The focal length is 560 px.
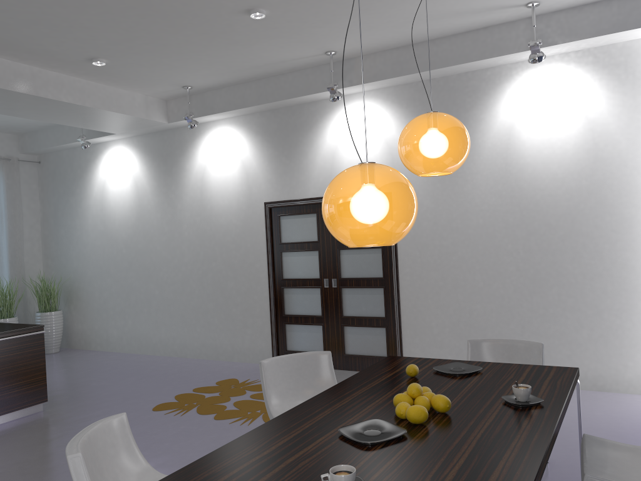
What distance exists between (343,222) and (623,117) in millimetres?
4214

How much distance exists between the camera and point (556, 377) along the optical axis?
2.87 m

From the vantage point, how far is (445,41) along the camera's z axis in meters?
5.52

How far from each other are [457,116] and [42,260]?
23.6 feet

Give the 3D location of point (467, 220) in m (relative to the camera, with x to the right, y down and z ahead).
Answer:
(1.53, -0.20, 5.76)

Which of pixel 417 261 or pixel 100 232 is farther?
pixel 100 232

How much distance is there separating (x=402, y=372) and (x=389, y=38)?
3605mm

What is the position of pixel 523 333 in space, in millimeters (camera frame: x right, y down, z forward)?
(2018, 924, 5515)

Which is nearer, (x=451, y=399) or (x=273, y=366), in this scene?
(x=451, y=399)

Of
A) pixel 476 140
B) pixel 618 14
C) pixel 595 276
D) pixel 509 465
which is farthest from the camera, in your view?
pixel 476 140

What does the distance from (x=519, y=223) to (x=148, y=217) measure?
5.14 metres

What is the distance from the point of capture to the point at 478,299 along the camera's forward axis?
5.73 meters

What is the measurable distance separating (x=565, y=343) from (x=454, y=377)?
2864 millimetres

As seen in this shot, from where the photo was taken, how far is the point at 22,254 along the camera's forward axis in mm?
8889

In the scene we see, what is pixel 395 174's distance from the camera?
198 centimetres

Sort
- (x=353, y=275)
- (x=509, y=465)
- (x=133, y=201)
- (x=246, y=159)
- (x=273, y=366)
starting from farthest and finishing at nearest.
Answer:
(x=133, y=201)
(x=246, y=159)
(x=353, y=275)
(x=273, y=366)
(x=509, y=465)

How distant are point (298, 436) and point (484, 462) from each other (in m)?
0.72

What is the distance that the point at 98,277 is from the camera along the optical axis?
28.2 feet

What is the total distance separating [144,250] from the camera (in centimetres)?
809

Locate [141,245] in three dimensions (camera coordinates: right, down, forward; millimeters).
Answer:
(-2625, 78, 8125)

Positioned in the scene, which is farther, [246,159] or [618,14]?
[246,159]

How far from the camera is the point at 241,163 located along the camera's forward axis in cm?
718

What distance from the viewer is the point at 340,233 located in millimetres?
1990
